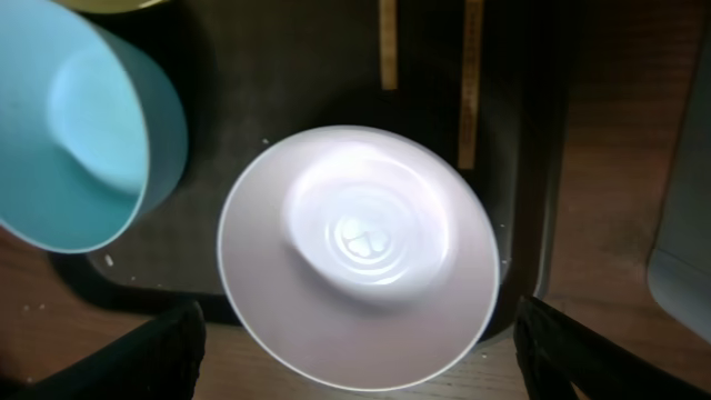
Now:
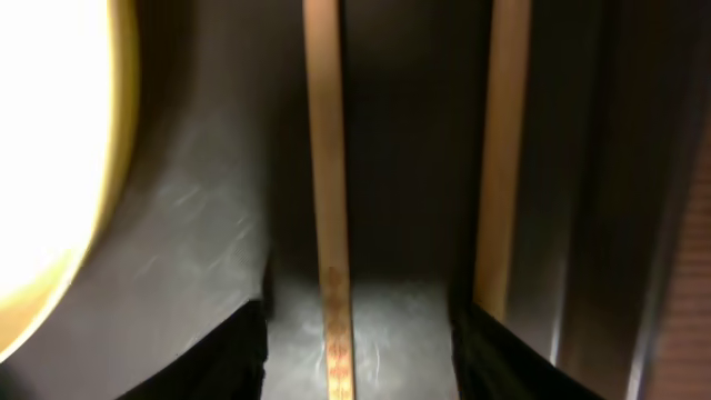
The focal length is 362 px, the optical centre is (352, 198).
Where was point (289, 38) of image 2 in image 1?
out of view
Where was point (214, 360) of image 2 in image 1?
on the gripper
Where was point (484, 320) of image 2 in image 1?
on the gripper
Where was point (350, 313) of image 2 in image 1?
out of view
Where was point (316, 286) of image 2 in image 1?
out of view
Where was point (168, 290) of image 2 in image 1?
out of view
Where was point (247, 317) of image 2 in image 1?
on the gripper
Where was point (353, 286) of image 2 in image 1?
out of view
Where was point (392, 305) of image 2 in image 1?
out of view
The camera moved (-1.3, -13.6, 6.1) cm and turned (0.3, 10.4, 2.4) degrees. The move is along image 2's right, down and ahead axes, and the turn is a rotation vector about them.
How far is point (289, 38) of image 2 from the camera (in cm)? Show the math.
In image 1: out of view, so can't triangulate
Estimated depth ≈ 8.4 cm
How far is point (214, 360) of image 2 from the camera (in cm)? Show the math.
In image 1: it moves with the camera, so can't triangulate
Estimated depth ≈ 6.4 cm
